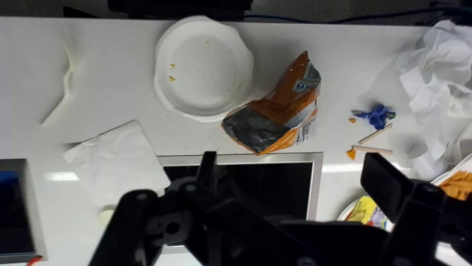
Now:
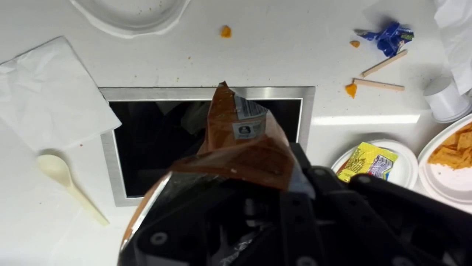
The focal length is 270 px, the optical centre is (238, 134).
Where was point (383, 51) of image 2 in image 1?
[374, 125]
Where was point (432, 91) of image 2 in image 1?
[414, 155]
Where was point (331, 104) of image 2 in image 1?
[337, 165]
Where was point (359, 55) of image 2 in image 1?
[356, 129]
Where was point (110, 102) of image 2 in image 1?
[164, 167]
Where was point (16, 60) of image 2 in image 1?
[99, 137]
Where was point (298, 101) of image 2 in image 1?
[311, 163]
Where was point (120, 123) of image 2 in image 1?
[170, 183]
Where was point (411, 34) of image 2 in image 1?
[394, 113]
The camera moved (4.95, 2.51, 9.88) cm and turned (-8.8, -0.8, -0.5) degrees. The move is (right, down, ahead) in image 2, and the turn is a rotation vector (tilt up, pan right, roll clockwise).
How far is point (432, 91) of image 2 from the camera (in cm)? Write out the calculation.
Match in image 1: (414, 155)
Lens distortion: small
With the camera's turn undone = (414, 155) rotated by (8.8, 0.8, 0.5) degrees = (419, 115)
Shift in y = 115 − 91 = 24 px
Pixels from centre = 115 − 134 = -19 px
Depth = (focal length × move down − pixels from centre × move ahead) / shift = (270 × 2.51 − (-19) × 9.88) / 24 = (677.7 − (-187.72)) / 24 = 865.42 / 24 = 36.1 cm
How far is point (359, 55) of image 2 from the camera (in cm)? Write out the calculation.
Match in image 1: (356, 129)
Lens distortion: small
With the camera's turn undone = (356, 129) rotated by (8.8, 0.8, 0.5) degrees = (363, 88)
Shift in y = 88 − 55 = 33 px
Pixels from centre = 88 − 134 = -46 px
Depth = (focal length × move down − pixels from centre × move ahead) / shift = (270 × 2.51 − (-46) × 9.88) / 33 = (677.7 − (-454.48)) / 33 = 1132.18 / 33 = 34.3 cm
